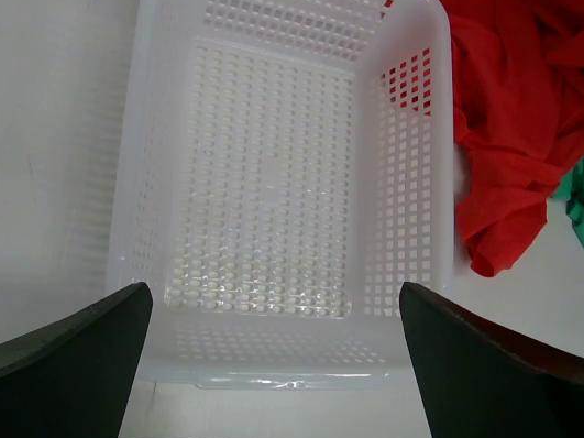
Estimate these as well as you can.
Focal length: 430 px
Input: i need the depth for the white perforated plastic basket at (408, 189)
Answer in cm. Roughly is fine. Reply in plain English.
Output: The range from the camera to the white perforated plastic basket at (408, 189) is 40 cm.
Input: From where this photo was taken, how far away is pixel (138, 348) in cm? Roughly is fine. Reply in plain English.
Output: In camera coordinates, pixel (138, 348) has a depth of 13 cm.
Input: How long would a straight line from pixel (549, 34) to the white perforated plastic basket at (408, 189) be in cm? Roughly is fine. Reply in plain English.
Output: Between pixel (549, 34) and the white perforated plastic basket at (408, 189), the distance is 29 cm.
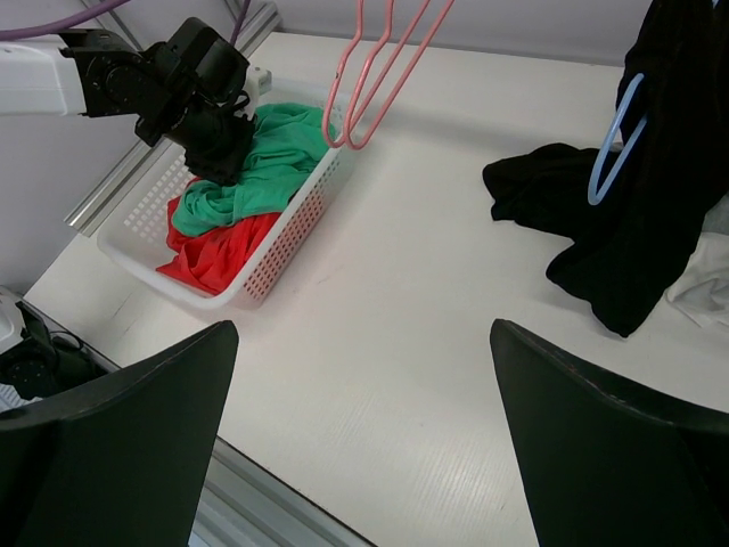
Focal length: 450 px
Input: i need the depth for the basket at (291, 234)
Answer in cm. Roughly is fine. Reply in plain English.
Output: The range from the camera to the basket at (291, 234) is 57 cm.
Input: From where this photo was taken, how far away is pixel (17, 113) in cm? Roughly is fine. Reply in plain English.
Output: In camera coordinates, pixel (17, 113) has a depth of 37 cm.
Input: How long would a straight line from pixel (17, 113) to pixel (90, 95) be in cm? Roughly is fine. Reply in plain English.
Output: Between pixel (17, 113) and pixel (90, 95), the distance is 6 cm.
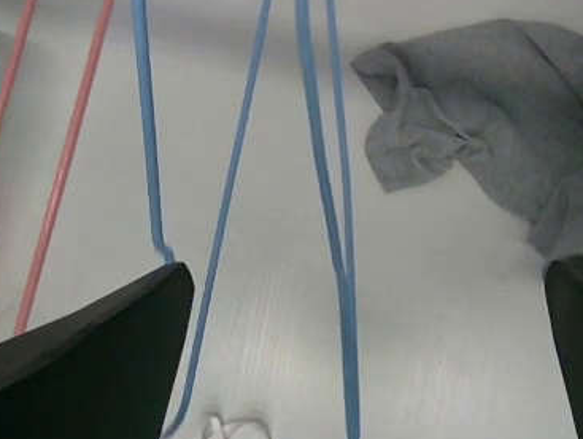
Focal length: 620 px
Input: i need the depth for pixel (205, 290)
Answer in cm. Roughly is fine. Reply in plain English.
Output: The range from the camera to pixel (205, 290) is 56 cm.
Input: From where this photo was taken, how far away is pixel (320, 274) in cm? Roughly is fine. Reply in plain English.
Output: In camera coordinates, pixel (320, 274) has a depth of 55 cm.
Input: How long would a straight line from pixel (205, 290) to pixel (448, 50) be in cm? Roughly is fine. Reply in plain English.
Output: Between pixel (205, 290) and pixel (448, 50), the distance is 31 cm.
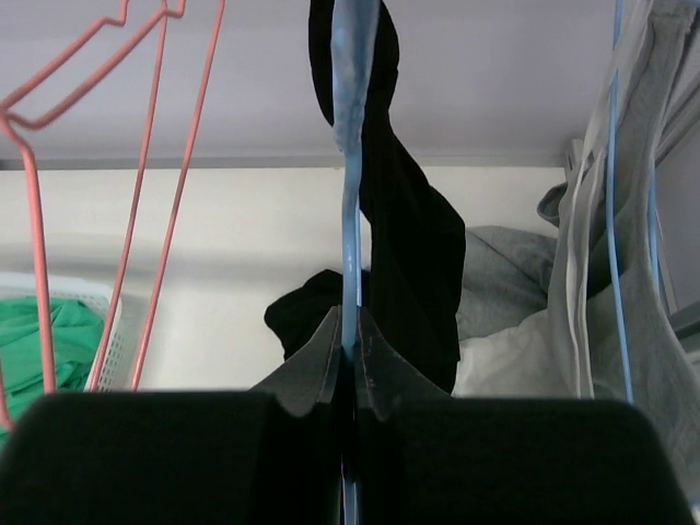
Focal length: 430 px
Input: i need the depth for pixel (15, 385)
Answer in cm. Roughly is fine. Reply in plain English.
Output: The range from the camera to pixel (15, 385) is 44 cm.
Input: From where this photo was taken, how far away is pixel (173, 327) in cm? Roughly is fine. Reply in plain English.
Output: In camera coordinates, pixel (173, 327) has a depth of 58 cm.
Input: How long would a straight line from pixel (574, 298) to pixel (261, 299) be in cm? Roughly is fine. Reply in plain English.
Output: Between pixel (574, 298) and pixel (261, 299), the distance is 40 cm.
